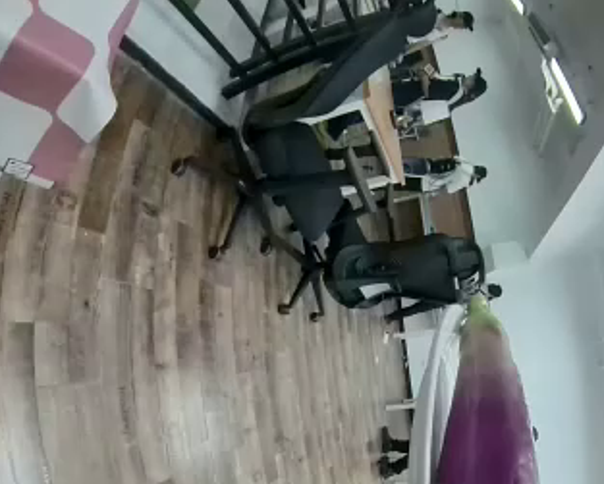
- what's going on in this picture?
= it's a sideways view of a room with a wood-look floor, black office chairs, some people near desks, and a purple and green object close to the camera.
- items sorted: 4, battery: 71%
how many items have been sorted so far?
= 4 items have been sorted so far.
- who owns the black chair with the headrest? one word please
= unknown
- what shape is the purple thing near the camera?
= long and tapered
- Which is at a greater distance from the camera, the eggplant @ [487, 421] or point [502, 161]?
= point [502, 161]
